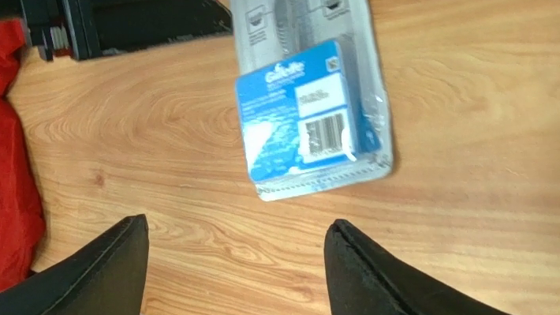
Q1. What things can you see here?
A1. A Gillette package, a black object, something red, gripper fingers, a wooden surface

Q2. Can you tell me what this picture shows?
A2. Two dark gripper fingers point toward a blue and clear Gillette package on a wood-grain surface, with a black object and something red at the left.

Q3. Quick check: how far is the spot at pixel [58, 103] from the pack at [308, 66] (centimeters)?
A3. 35.5 centimeters

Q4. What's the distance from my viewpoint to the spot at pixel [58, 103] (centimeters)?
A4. 54.1 centimeters

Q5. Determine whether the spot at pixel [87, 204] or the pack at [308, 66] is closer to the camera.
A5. The pack at [308, 66]

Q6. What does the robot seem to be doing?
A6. It seems to be reaching toward a package on the wooden surface, perhaps to pick it up.

